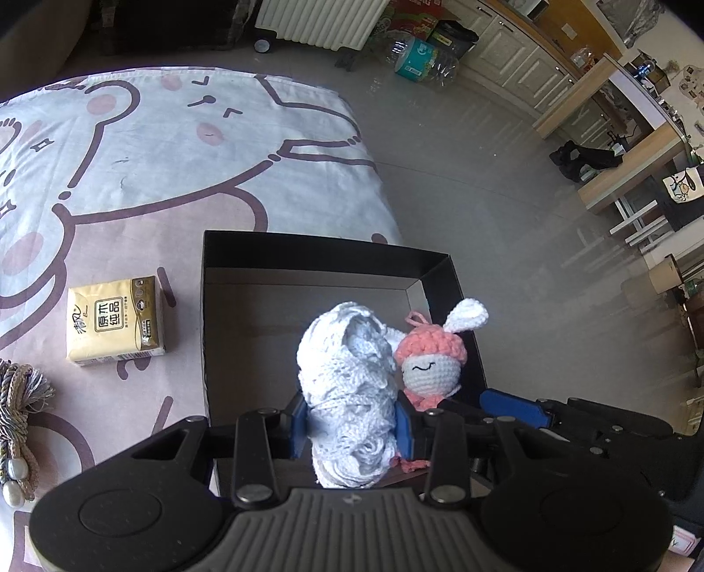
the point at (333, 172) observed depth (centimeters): 35.0
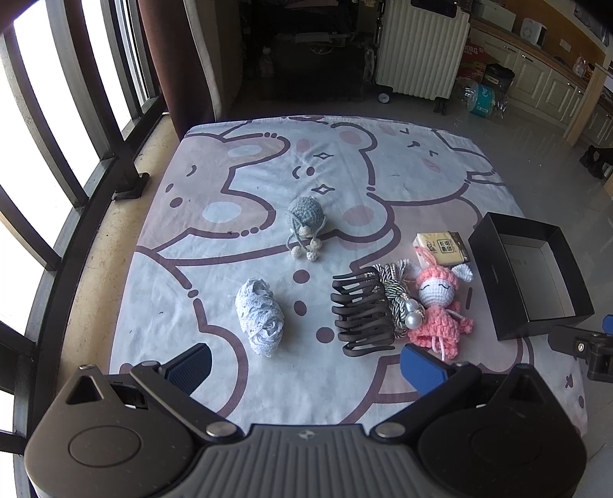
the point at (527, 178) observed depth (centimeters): 83.8
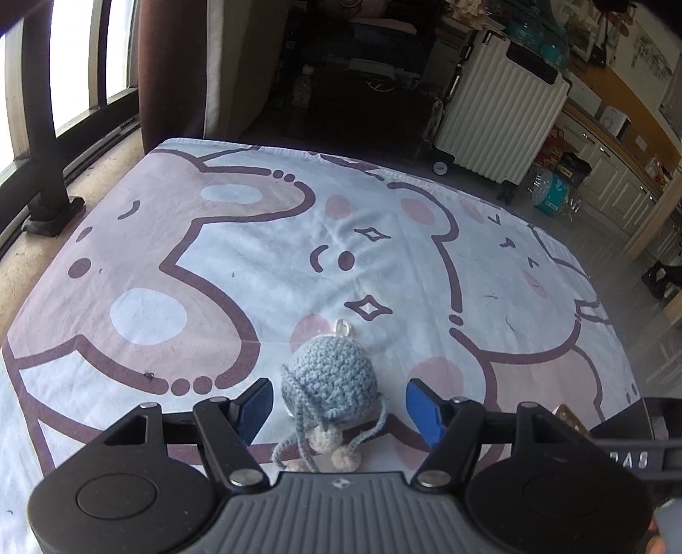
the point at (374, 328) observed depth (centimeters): 23.5
